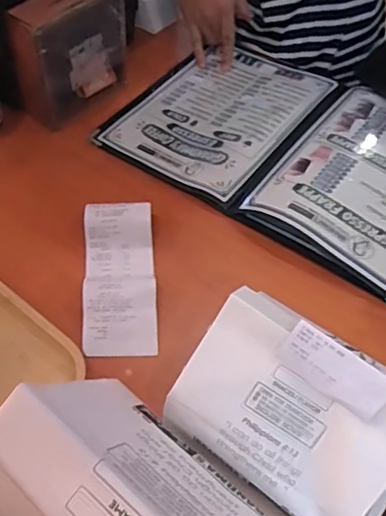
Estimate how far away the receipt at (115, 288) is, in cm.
59.1
